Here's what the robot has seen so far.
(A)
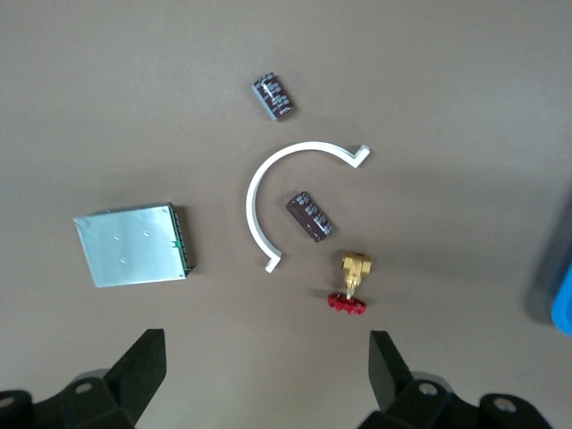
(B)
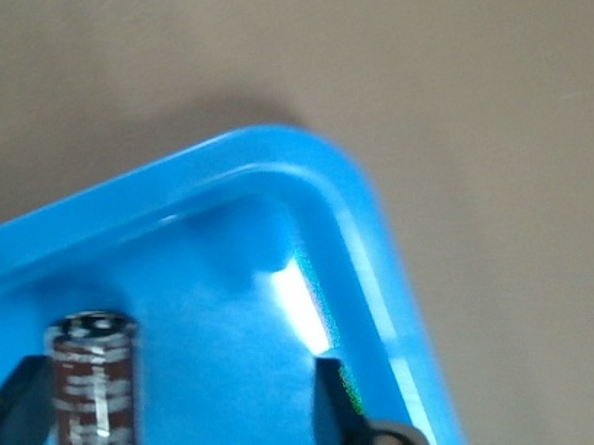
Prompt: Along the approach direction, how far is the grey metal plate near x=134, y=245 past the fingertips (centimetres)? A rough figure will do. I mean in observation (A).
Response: 28 cm.

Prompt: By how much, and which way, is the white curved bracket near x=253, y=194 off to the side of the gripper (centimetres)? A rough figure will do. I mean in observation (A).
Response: Left: 3 cm.

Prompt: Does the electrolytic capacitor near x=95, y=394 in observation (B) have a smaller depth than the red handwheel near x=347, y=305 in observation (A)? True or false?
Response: True.

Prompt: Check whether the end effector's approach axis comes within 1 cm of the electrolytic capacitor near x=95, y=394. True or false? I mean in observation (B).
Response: False.

